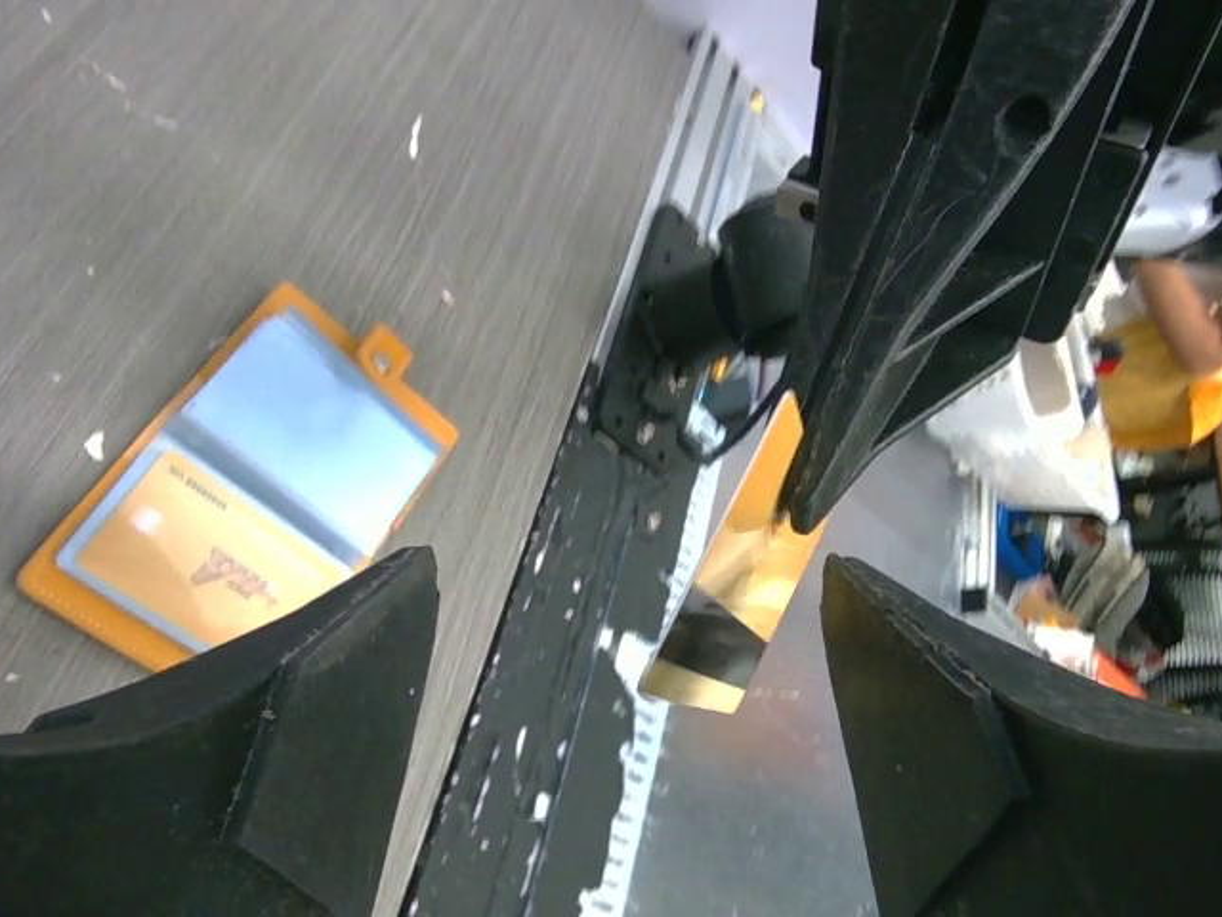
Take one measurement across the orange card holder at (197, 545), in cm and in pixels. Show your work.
Real span ≈ 16.4 cm
Edge pixels: (117, 649), (398, 340)
Span in pixels = √((398 - 117)² + (649 - 340)²) = 418 px
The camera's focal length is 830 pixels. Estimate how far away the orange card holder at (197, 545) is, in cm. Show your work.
Distance from the camera = focal length × real span / span in pixels = 830 × 16.4 / 418 = 32.6 cm
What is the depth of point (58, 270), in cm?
30.3
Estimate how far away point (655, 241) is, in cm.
56.3
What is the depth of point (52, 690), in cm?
27.5
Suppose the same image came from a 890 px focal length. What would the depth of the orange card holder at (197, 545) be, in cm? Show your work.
Distance from the camera = focal length × real span / span in pixels = 890 × 16.4 / 418 = 34.9 cm
